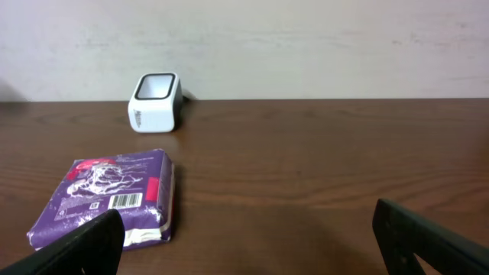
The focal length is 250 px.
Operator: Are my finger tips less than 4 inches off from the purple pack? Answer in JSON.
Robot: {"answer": false}
